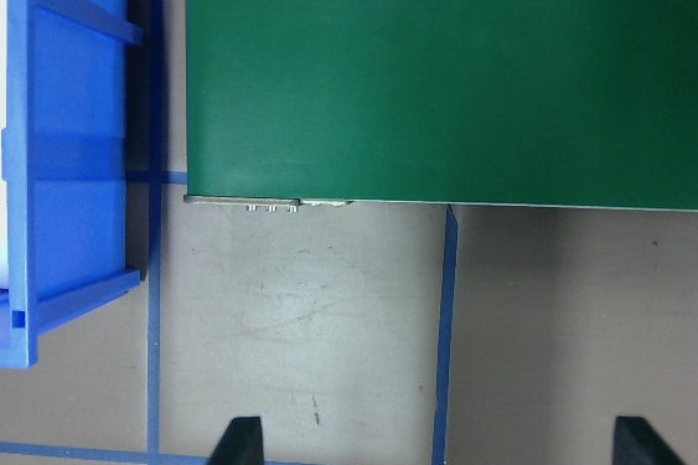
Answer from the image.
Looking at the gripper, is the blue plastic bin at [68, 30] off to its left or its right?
That's left.
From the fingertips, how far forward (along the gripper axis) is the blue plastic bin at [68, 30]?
The blue plastic bin at [68, 30] is 221 mm ahead.
